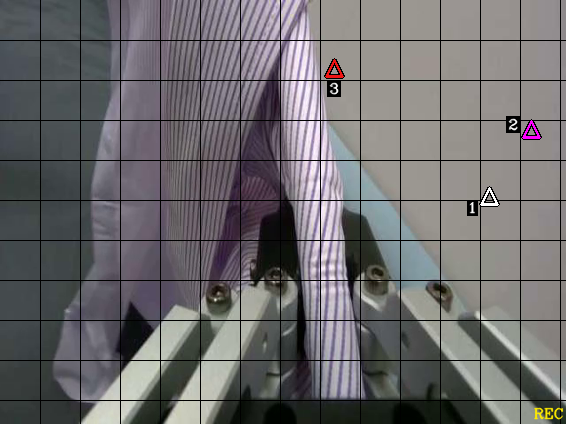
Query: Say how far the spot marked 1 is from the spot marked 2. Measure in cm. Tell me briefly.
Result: That's roughly 11.0 cm.
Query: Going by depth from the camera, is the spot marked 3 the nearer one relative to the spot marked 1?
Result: No
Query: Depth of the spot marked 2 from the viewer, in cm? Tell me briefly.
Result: 50.9 cm from the camera.
